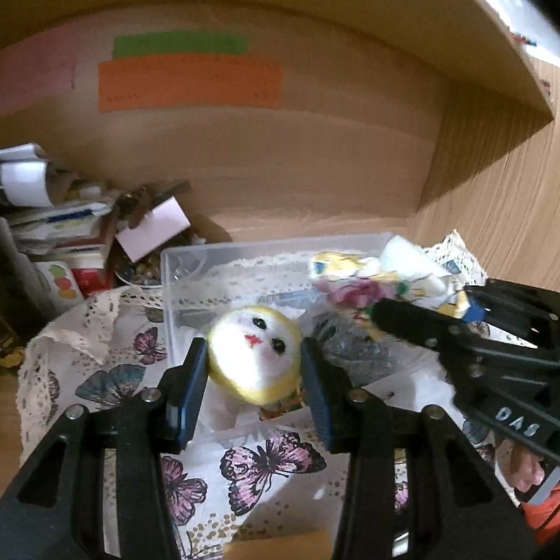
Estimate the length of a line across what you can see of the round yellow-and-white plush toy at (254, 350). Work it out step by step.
True size: about 4.3 cm
Edge pixels: (253, 403), (255, 305)
Size in the image = sqrt((255 - 253)^2 + (403 - 305)^2) = 98 px
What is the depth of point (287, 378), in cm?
10.5
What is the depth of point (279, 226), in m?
0.390
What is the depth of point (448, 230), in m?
0.384
